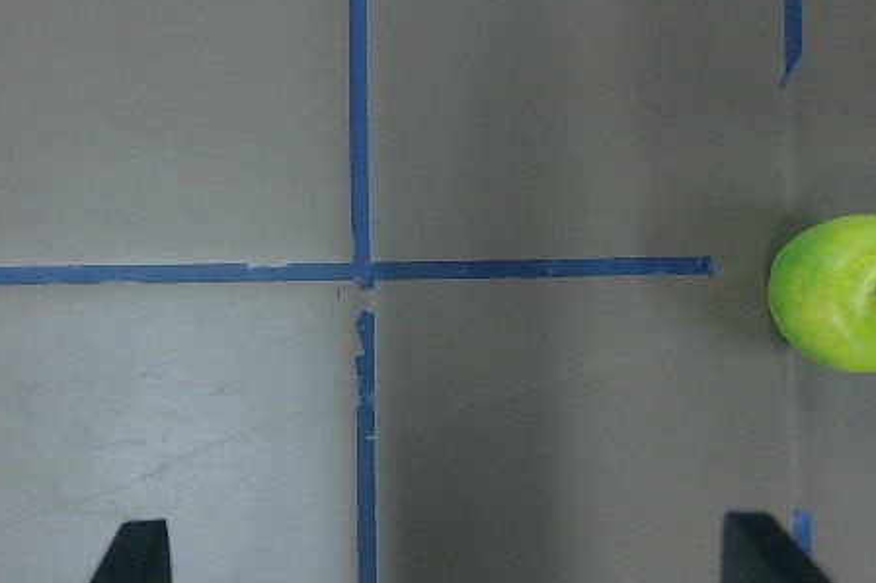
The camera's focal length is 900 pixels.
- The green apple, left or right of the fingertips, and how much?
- 22.3cm right.
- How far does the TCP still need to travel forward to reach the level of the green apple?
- 28.0cm.
